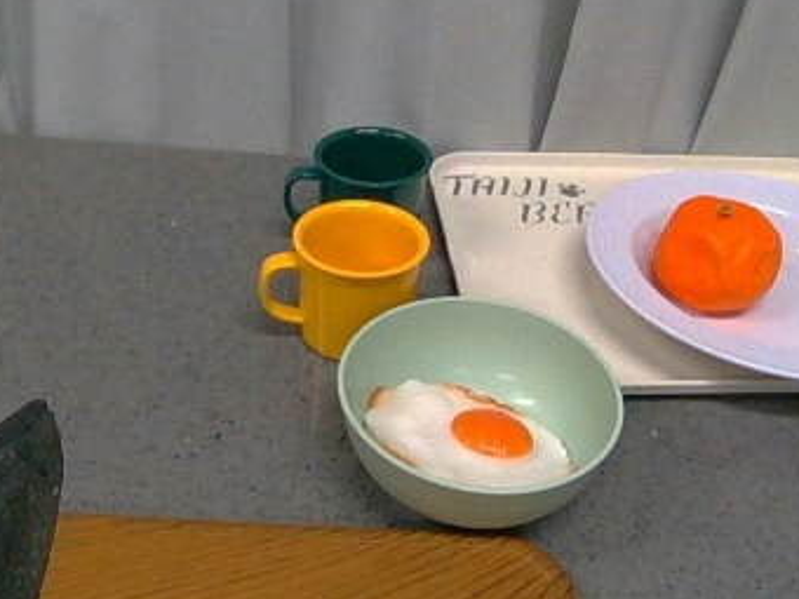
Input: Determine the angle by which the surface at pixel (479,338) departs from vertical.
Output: about 27 degrees
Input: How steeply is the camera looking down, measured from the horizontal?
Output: about 35 degrees
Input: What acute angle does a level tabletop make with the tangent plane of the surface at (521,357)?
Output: about 63 degrees
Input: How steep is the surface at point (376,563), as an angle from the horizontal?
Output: about 0 degrees
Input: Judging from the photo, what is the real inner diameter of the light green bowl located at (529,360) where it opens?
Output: about 127mm
